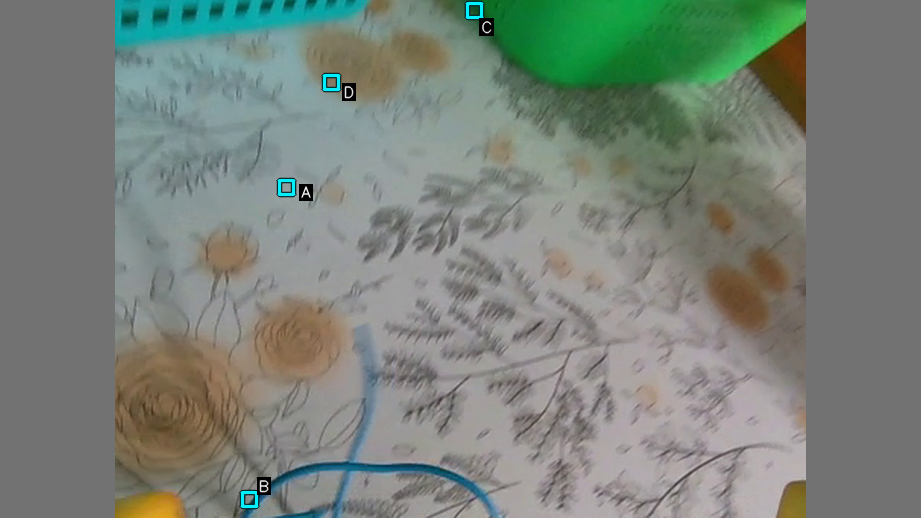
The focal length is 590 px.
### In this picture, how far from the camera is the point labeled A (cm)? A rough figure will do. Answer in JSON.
{"estimate_cm": 22}

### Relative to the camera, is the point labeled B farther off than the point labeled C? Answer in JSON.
{"estimate": false}

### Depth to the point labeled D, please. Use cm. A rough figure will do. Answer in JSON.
{"estimate_cm": 26}

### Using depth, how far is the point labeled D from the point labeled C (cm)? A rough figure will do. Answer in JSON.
{"estimate_cm": 12}

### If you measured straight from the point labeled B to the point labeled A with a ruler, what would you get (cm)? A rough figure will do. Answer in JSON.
{"estimate_cm": 11}

